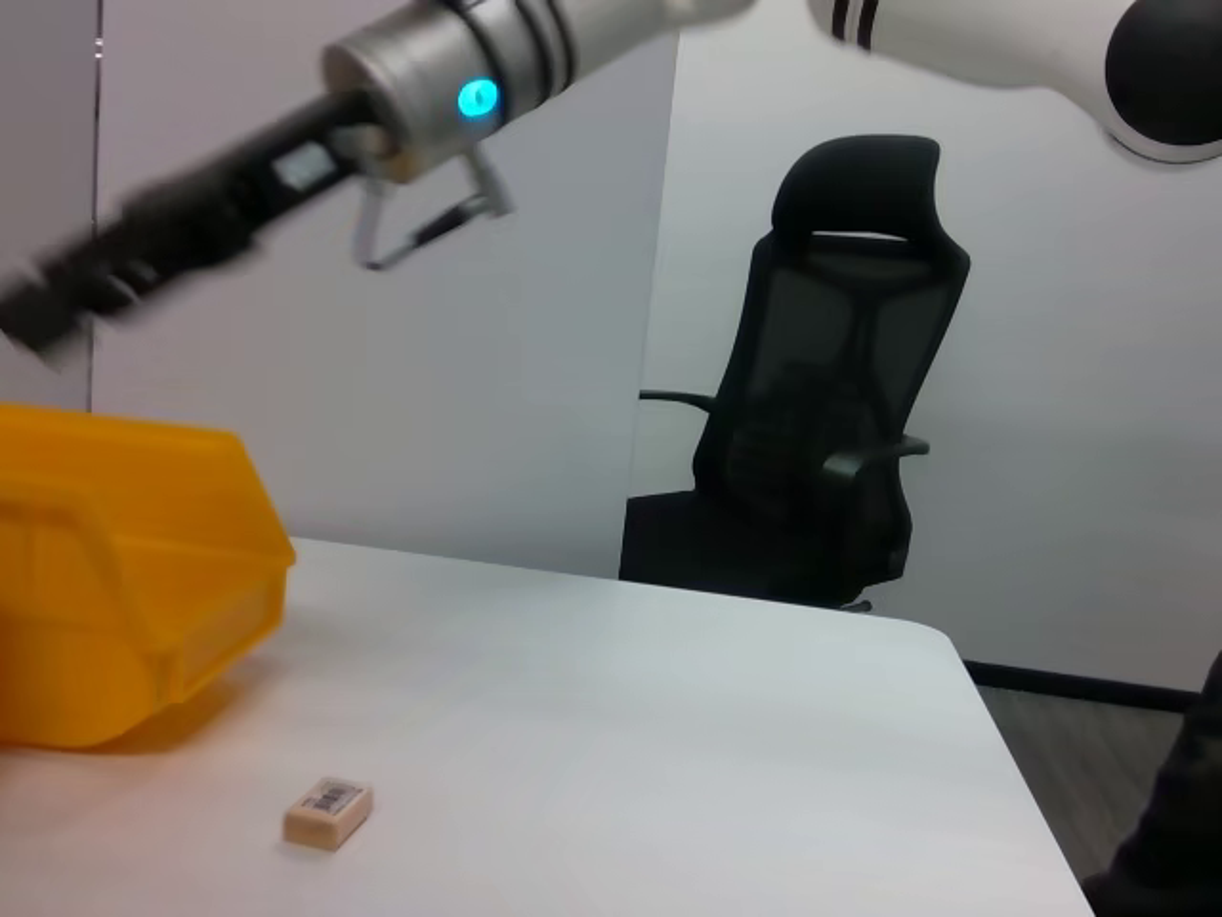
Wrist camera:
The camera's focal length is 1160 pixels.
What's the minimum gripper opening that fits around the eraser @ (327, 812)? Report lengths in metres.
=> 0.02 meters
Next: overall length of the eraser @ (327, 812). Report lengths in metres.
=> 0.03 meters
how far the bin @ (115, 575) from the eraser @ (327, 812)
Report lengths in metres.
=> 0.12 meters
